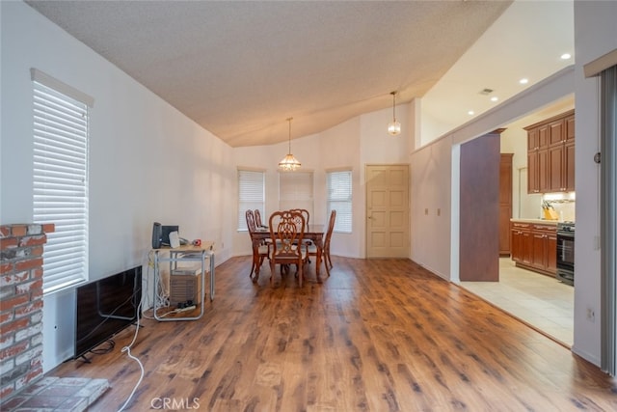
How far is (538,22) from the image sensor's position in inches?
138

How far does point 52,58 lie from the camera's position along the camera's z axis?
2.05 m

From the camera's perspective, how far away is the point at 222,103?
13.2 ft

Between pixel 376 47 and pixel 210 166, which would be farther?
pixel 210 166

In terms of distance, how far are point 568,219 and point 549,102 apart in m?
3.86

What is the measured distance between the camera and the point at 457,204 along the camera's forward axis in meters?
4.50

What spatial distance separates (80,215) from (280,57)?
7.72 ft

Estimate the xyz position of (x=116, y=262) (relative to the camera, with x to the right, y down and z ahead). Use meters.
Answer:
(-1.77, 0.52, 2.76)

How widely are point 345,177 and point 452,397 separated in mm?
5352

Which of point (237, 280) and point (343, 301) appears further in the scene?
point (237, 280)

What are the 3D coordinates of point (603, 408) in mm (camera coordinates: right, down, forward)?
(1653, 1136, 1680)

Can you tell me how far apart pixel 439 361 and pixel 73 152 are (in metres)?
3.15

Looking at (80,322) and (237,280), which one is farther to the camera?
(237,280)

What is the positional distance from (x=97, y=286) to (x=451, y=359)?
2.69 meters

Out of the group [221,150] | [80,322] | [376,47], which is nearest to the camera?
[80,322]

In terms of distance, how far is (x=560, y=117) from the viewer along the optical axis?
4836mm

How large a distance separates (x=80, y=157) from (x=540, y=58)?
226 inches

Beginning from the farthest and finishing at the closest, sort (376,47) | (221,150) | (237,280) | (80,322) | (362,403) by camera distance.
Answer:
1. (221,150)
2. (237,280)
3. (376,47)
4. (80,322)
5. (362,403)

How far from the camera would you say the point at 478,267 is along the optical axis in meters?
4.57

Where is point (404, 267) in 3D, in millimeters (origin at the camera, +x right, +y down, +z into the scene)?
(1791, 1152, 5590)

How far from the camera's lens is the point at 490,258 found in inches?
180

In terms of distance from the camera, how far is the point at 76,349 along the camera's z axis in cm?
207

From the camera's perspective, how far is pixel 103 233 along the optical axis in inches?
101
